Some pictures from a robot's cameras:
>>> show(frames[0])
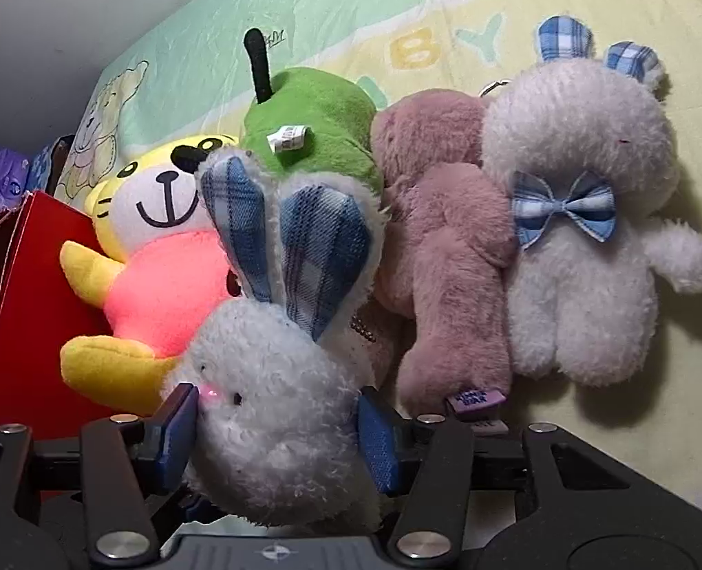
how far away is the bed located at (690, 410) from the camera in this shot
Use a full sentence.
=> The estimated depth of the bed located at (690, 410) from the camera is 160 millimeters.
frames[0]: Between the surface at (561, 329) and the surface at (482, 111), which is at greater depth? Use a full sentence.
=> Of the pair the surface at (561, 329) and the surface at (482, 111), the one farther out is the surface at (482, 111).
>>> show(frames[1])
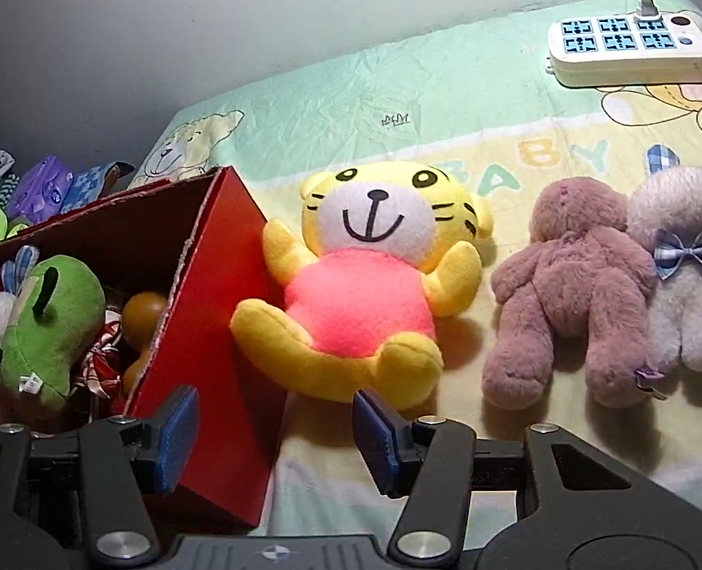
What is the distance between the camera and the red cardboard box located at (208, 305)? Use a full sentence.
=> The red cardboard box located at (208, 305) sits 268 millimeters from the camera.
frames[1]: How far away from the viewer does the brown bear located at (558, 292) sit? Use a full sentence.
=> The range from the camera to the brown bear located at (558, 292) is 269 millimeters.
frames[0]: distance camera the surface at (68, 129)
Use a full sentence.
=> Relative to the camera, the surface at (68, 129) sits at a depth of 799 millimeters.
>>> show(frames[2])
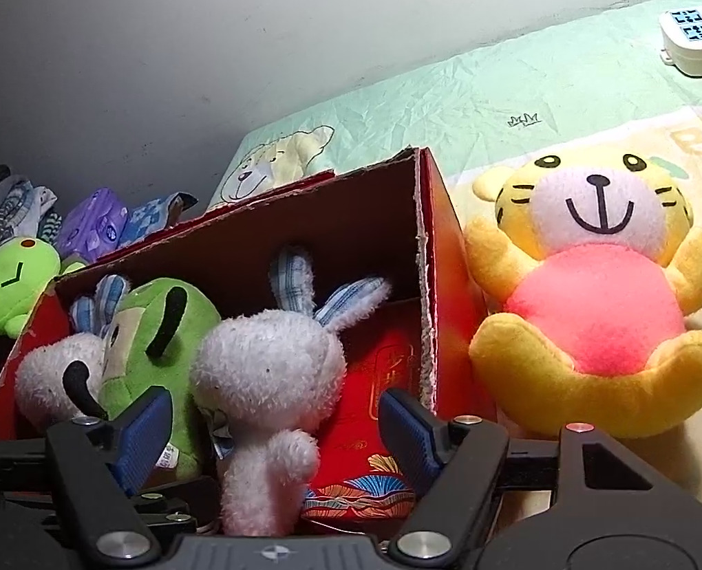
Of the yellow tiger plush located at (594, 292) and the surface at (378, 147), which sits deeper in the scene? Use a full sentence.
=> Between the yellow tiger plush located at (594, 292) and the surface at (378, 147), the one lying at greater depth is the surface at (378, 147).
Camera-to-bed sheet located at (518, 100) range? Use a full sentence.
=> From the lens, the bed sheet located at (518, 100) is about 467 millimeters away.
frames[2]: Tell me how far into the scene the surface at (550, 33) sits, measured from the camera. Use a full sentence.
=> The z-distance from the camera to the surface at (550, 33) is 527 millimeters.
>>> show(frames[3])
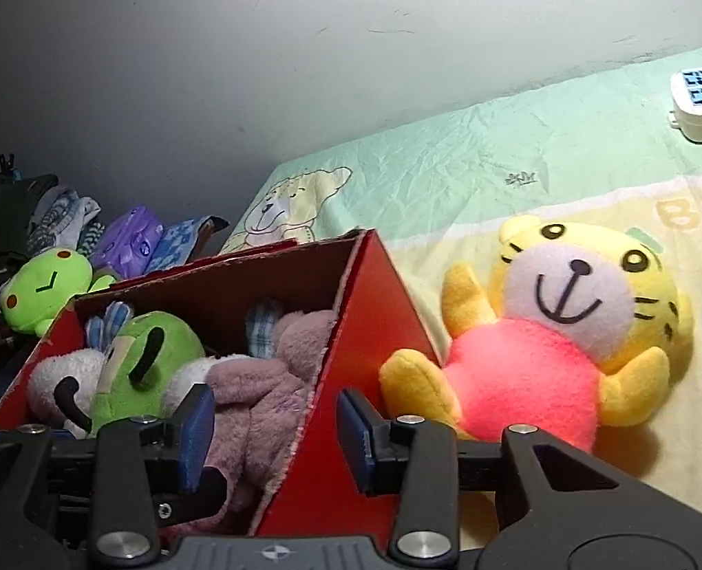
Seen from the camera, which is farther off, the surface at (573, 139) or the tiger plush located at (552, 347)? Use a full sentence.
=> Depth comparison of the surface at (573, 139) and the tiger plush located at (552, 347): the farther is the surface at (573, 139).
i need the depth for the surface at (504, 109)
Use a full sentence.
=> Relative to the camera, the surface at (504, 109) sits at a depth of 573 millimeters.
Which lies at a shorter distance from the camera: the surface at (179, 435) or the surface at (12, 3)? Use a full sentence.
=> Weighing the surface at (179, 435) against the surface at (12, 3) for camera distance, the nearer is the surface at (179, 435).
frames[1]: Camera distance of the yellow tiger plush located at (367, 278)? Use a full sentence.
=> Seen from the camera, the yellow tiger plush located at (367, 278) lies at a depth of 293 millimeters.
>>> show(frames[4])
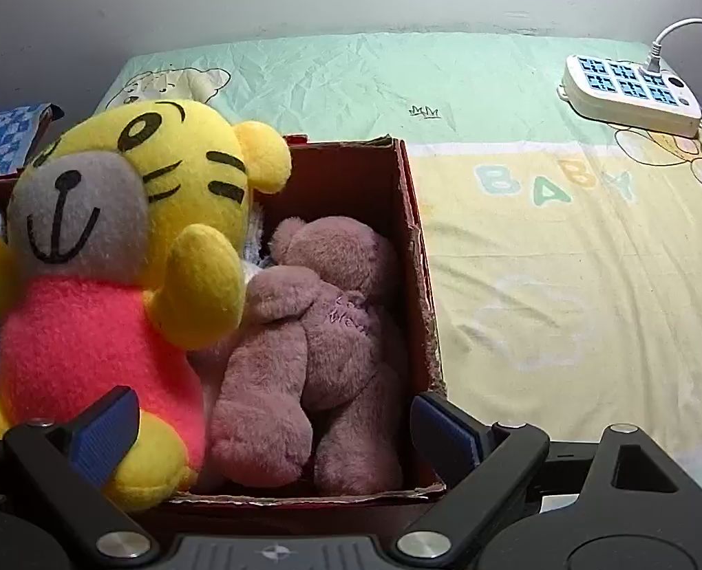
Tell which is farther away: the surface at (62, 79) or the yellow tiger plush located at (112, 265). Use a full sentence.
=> Of the surface at (62, 79) and the yellow tiger plush located at (112, 265), the camera is farther from the surface at (62, 79).
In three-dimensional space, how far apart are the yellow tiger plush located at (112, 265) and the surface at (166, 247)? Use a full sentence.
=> As the crow flies, the yellow tiger plush located at (112, 265) to the surface at (166, 247) is 21 millimeters.
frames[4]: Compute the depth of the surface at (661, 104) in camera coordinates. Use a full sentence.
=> The surface at (661, 104) lies at roughly 467 millimeters from the camera.
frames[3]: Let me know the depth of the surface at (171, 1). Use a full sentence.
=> The surface at (171, 1) lies at roughly 606 millimeters from the camera.
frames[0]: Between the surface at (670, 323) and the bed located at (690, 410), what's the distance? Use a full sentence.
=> The surface at (670, 323) and the bed located at (690, 410) sit about 35 millimeters from each other.
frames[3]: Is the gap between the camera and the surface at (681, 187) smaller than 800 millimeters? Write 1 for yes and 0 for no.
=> 1
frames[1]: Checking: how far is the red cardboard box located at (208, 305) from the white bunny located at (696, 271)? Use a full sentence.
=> A straight line from the red cardboard box located at (208, 305) to the white bunny located at (696, 271) would be 270 millimeters long.
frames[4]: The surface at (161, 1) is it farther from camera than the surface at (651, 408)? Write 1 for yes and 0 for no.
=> 1
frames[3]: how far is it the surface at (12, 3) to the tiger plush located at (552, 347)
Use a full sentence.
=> The surface at (12, 3) and the tiger plush located at (552, 347) sit about 925 millimeters from each other.
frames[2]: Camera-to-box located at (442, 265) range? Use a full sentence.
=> In camera coordinates, the box located at (442, 265) has a depth of 201 millimeters.
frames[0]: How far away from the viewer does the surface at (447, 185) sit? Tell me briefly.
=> The depth of the surface at (447, 185) is 201 millimeters.
